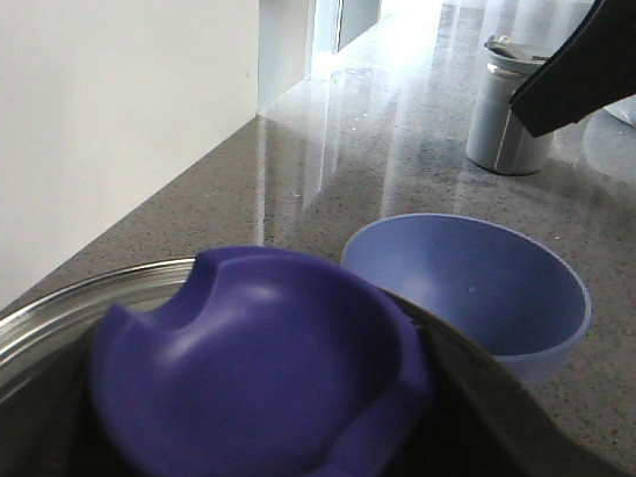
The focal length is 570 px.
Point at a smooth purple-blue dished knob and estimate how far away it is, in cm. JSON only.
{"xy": [273, 384], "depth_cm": 9.9}
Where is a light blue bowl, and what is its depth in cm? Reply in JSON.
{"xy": [488, 280], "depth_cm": 42.8}
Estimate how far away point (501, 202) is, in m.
0.581
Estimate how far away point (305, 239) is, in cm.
50.7
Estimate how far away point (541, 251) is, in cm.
40.8
